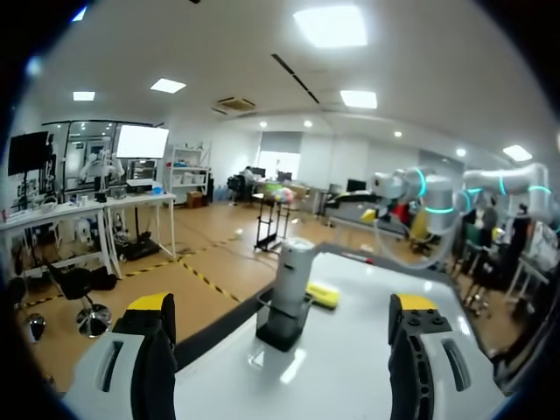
Query: Is the spot at (229,199) set back farther from the camera than the spot at (403,207)?
Result: yes
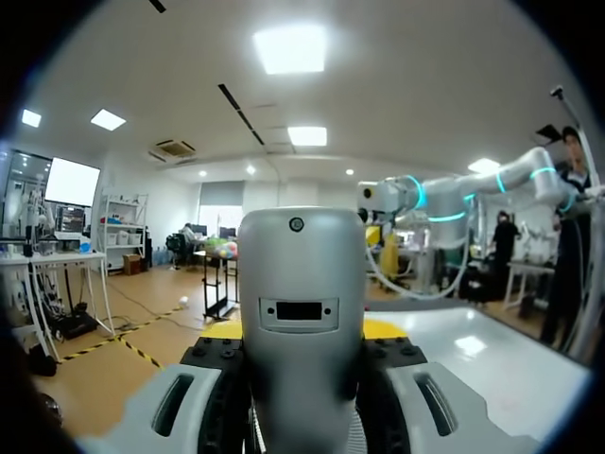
Query: Is the spot at (325,278) set back farther from the camera than the spot at (407,86)?
Result: no
